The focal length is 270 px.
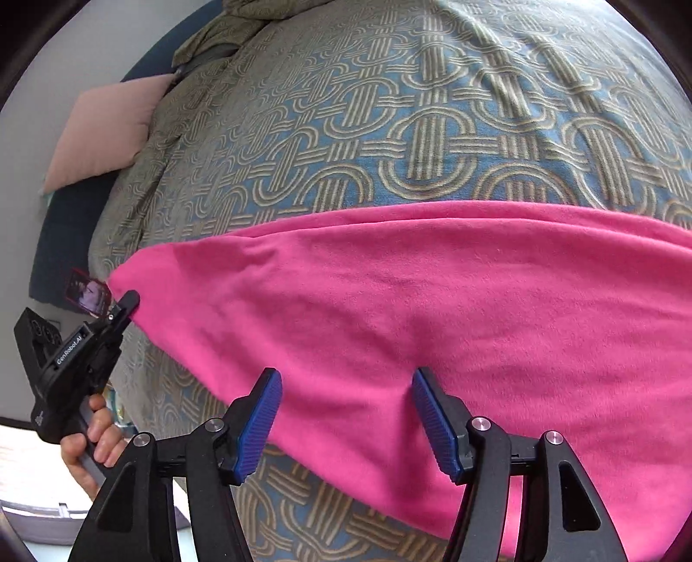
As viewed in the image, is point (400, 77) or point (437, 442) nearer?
point (437, 442)

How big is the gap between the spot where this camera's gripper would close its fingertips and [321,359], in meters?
0.020

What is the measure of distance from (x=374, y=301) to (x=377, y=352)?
0.025 m

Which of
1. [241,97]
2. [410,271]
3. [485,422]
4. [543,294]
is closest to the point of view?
[485,422]

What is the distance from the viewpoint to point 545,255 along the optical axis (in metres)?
0.097

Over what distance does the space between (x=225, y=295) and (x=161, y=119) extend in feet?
2.068

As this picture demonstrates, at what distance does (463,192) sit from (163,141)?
61.0 centimetres

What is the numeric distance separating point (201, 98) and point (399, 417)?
71.1 centimetres

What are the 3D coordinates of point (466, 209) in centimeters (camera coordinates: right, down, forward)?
(6.0, -4.7, 11.9)

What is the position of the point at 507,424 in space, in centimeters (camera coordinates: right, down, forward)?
(6.7, 5.1, 9.0)

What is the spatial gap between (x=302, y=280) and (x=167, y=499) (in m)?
0.129

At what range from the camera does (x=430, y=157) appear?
14.3 centimetres

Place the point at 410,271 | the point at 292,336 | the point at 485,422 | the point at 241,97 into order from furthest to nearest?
the point at 241,97
the point at 292,336
the point at 410,271
the point at 485,422

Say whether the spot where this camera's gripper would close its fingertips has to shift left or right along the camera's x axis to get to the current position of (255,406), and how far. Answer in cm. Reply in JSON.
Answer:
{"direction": "left", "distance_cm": 3.4}

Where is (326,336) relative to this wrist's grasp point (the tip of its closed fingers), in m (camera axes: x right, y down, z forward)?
(-0.012, -0.019, 0.012)

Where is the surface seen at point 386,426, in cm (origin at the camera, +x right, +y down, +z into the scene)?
(1.8, 5.6, 11.4)

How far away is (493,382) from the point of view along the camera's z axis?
9.8 centimetres

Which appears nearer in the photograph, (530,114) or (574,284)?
(574,284)

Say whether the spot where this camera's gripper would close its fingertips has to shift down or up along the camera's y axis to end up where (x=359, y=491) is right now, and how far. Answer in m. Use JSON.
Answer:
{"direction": "down", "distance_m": 0.054}

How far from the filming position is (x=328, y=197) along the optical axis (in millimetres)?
172

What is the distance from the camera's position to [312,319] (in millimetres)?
147

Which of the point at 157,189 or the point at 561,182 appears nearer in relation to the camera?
the point at 561,182

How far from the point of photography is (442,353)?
11.2cm

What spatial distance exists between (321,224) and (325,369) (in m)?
0.087

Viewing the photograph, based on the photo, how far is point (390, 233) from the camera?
134 mm

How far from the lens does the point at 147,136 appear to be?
474mm

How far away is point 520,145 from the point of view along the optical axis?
0.114 metres
